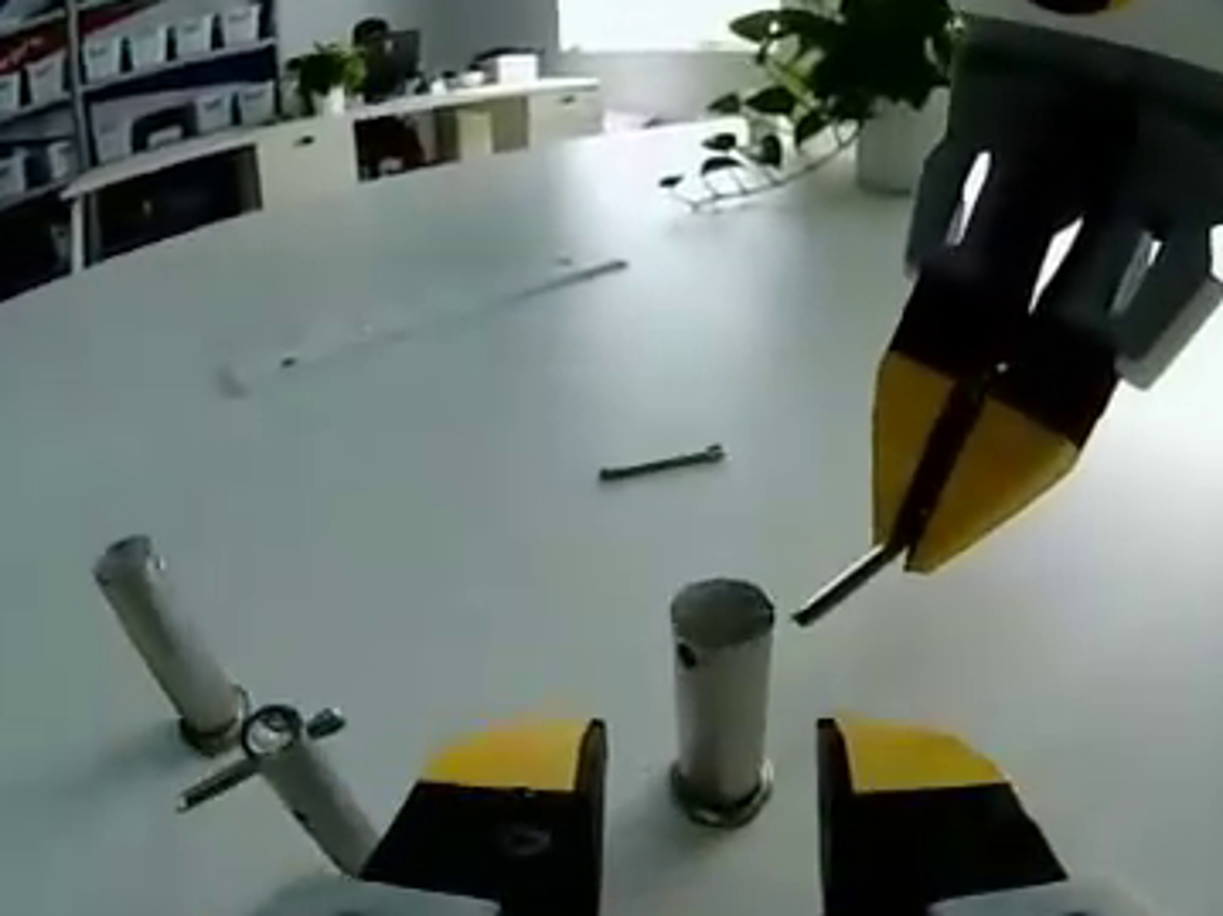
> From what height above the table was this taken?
around 0.163m
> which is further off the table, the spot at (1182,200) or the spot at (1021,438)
the spot at (1182,200)
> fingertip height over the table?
around 0.056m
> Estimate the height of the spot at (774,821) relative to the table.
around 0.000m
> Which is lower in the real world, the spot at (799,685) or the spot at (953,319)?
the spot at (799,685)
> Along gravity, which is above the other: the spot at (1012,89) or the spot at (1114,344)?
the spot at (1012,89)
